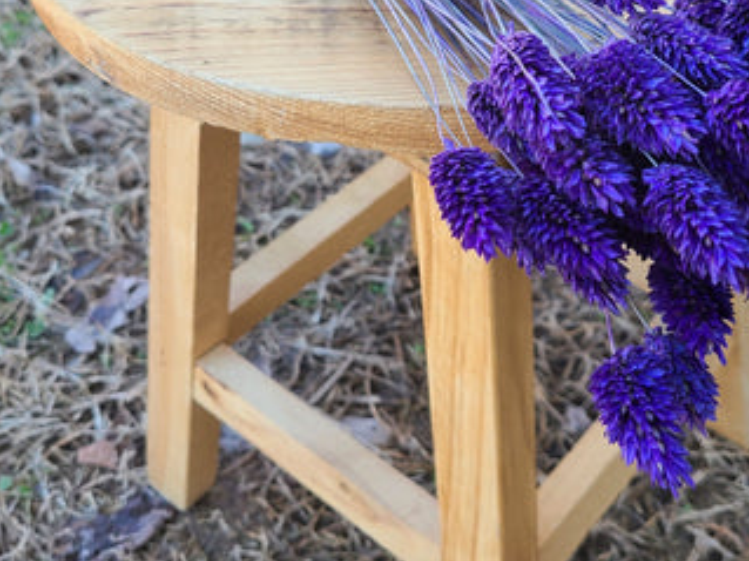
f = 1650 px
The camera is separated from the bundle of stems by 52.2 centimetres.
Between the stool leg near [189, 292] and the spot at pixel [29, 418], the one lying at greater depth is the spot at pixel [29, 418].
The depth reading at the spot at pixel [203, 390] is 80.4 centimetres.
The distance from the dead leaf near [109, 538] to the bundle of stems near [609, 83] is 45.6 centimetres.
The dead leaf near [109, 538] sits 84.6 centimetres from the camera.
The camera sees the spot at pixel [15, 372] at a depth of 92.3 centimetres.
